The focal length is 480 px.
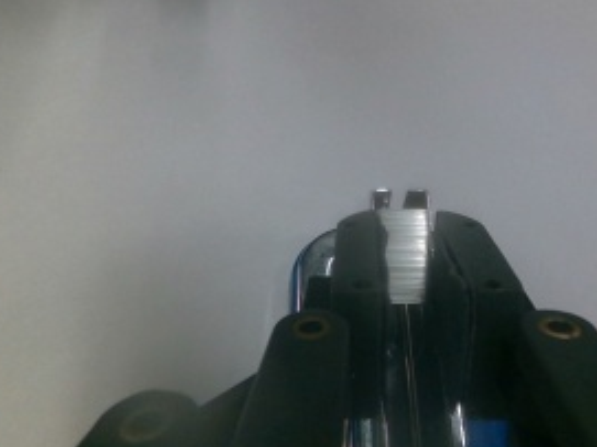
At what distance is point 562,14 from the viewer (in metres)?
0.21

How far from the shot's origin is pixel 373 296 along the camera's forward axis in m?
0.07

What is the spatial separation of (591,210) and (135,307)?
0.15 meters

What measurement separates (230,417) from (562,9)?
0.24m

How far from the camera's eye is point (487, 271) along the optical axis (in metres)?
0.07

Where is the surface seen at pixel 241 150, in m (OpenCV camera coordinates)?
(-0.020, -0.027, 0.181)

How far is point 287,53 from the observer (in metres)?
0.21

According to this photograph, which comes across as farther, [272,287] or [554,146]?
[554,146]

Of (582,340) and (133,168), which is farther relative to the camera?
(133,168)

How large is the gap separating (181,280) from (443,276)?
0.315ft

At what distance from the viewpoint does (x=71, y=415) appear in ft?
0.45

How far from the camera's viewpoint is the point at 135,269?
0.519 feet

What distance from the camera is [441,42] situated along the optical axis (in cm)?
20.6

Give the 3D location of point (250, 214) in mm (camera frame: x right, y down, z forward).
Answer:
(-16, -3, 166)

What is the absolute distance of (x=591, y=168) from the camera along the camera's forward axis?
6.48 inches

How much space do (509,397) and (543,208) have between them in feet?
0.36

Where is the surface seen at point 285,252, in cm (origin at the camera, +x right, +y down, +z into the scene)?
(-0.4, 0.9, 15.7)

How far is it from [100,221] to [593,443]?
0.518 ft

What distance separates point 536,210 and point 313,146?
8.3 centimetres

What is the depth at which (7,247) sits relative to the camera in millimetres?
166

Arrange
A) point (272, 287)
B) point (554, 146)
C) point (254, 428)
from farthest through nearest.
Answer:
point (554, 146) > point (272, 287) > point (254, 428)

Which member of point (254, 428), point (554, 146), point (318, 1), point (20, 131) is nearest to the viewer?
point (254, 428)

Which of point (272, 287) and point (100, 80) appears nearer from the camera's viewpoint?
point (272, 287)
